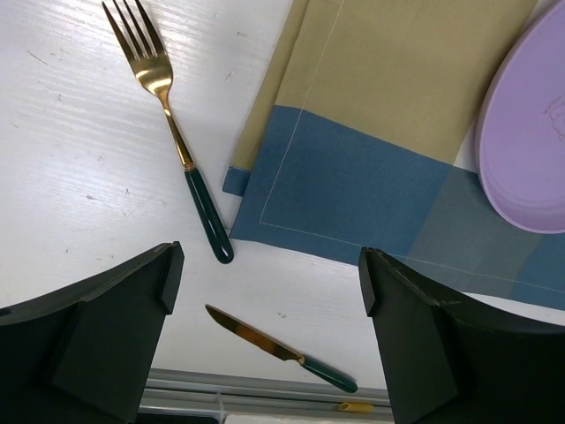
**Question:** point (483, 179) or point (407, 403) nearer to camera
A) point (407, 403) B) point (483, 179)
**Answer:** A

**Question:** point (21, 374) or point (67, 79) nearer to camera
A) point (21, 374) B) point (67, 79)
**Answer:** A

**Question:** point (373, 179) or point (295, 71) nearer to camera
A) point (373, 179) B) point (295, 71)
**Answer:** B

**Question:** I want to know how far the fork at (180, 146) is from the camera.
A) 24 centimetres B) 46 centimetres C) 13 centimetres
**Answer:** A

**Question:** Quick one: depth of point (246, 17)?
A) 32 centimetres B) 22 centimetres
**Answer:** B

